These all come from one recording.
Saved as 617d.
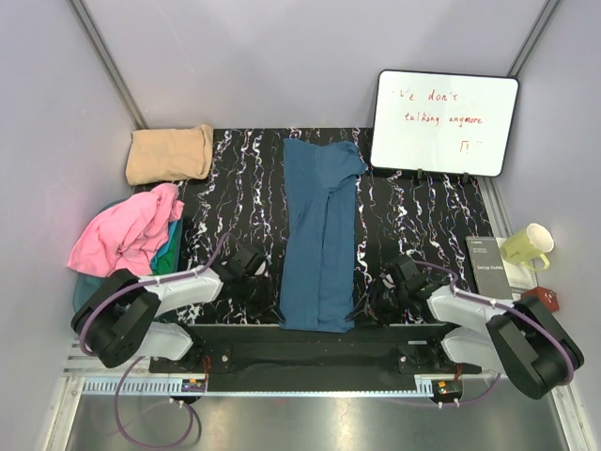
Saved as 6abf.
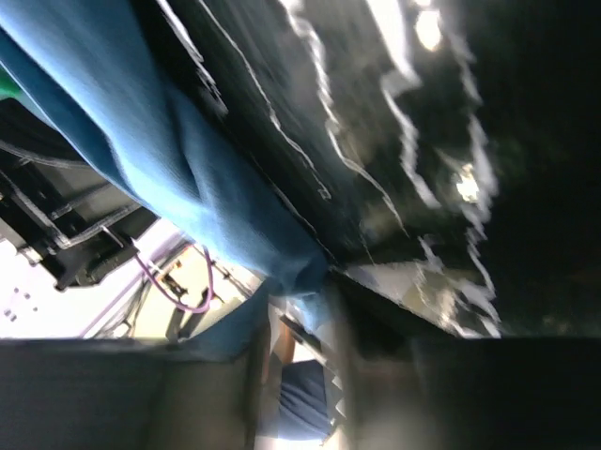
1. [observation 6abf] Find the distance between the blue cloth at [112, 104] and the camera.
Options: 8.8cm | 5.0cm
8.8cm
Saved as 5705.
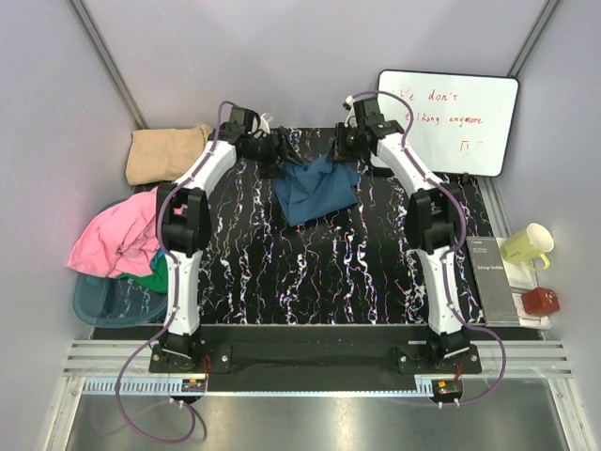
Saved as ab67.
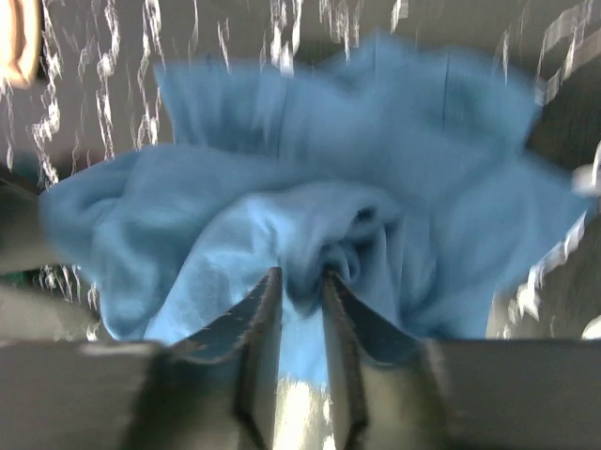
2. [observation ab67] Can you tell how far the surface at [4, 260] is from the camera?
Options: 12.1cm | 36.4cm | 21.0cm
21.0cm
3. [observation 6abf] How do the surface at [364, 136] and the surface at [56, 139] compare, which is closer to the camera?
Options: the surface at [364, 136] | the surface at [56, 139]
the surface at [364, 136]
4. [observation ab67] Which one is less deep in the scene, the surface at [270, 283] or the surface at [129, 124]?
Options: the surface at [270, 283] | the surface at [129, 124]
the surface at [270, 283]
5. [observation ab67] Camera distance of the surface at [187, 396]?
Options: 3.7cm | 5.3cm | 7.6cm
3.7cm
